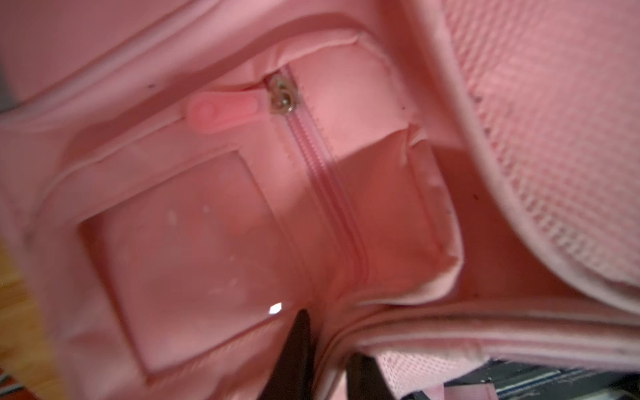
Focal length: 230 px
Operator: In this photo, does the surface at column 61, row 244 lie less than 6 centimetres from the point the shot was taken from?
Robot: no
Operator: What's the camera depth reading for the surface at column 472, row 125? A rough figure will do. Spell it out.
Robot: five centimetres
Operator: Estimate how far from the lens the surface at column 245, row 220 is. A rough figure will do. Spell it out.
Robot: ten centimetres
Operator: Which is at less depth: the surface at column 424, row 176 or the surface at column 227, row 377?
Robot: the surface at column 424, row 176
